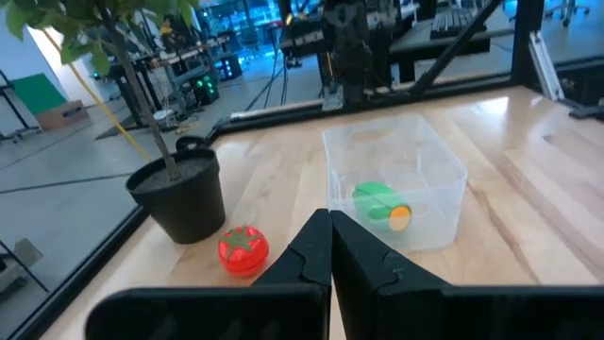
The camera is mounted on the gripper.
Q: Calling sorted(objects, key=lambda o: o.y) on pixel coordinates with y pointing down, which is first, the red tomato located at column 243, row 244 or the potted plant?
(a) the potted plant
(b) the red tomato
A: (a)
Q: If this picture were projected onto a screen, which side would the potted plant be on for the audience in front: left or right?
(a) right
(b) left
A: (b)
